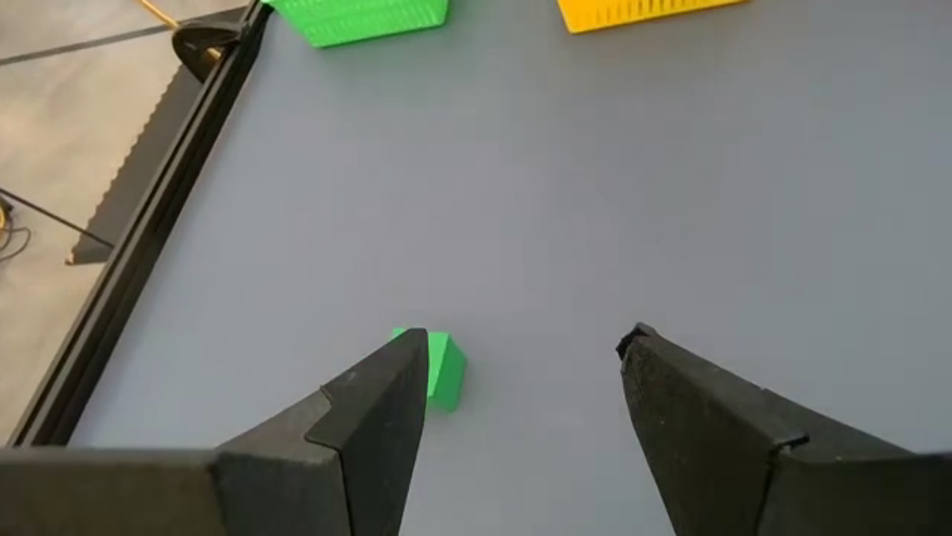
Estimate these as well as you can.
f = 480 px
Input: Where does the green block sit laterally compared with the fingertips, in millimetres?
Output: left 27
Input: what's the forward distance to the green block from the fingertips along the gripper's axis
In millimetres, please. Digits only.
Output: 95
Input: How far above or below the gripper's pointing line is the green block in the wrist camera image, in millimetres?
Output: down 60
